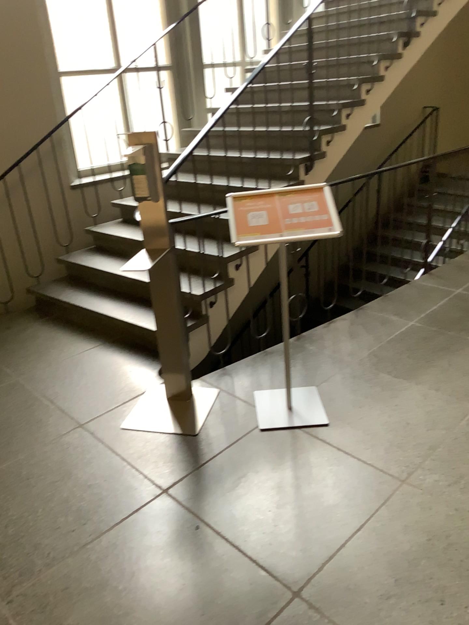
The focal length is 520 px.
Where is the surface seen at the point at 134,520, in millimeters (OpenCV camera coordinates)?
(-378, 818, 1973)

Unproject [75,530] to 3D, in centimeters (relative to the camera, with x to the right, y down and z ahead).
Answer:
(-59, 84, 195)

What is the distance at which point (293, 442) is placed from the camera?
7.72ft

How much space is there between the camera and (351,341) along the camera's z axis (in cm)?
320

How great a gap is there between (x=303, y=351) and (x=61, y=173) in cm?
265

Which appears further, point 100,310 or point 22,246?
point 22,246

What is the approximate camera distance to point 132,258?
3.93 m

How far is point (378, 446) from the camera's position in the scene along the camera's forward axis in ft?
7.46

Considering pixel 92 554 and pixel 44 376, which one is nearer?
pixel 92 554

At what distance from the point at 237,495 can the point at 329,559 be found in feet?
1.47

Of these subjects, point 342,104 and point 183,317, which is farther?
point 342,104

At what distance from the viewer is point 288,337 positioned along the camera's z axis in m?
3.26

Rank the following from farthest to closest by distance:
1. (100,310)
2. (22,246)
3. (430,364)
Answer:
(22,246) → (100,310) → (430,364)

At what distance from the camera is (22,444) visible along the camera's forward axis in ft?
8.09

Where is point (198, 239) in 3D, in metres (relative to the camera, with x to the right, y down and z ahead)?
(-0.26, -0.48, 3.75)

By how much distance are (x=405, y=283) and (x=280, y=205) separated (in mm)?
2114

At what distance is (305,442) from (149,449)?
0.71m

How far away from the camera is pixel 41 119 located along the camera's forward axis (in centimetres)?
421

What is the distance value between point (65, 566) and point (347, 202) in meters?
2.61

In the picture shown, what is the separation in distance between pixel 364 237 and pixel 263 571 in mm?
2477

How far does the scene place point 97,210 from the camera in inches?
190

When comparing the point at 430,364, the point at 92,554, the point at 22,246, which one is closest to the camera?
the point at 92,554

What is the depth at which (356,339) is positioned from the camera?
10.6 feet
